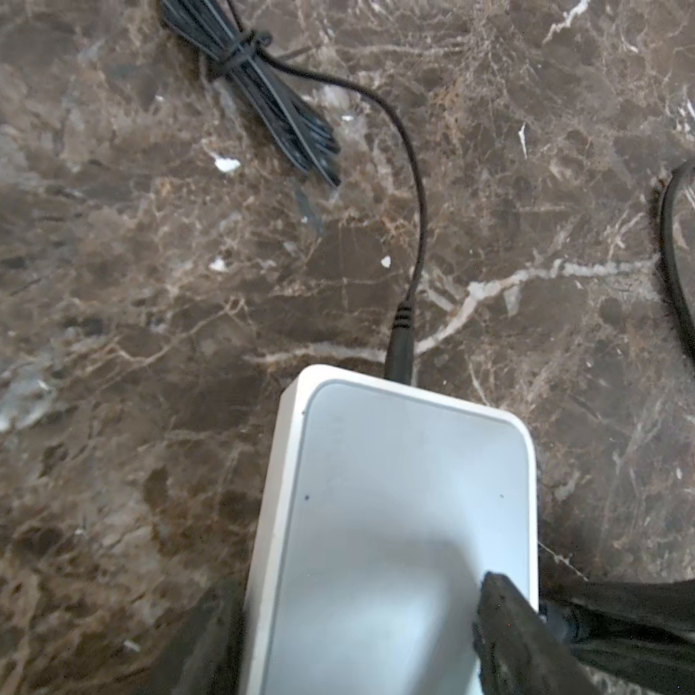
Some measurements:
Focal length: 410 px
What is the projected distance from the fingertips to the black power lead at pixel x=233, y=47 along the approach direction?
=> 9.3 cm
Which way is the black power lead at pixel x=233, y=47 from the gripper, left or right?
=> left
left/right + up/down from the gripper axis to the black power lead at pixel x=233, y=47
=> 3.7 cm to the left / 11.3 cm up
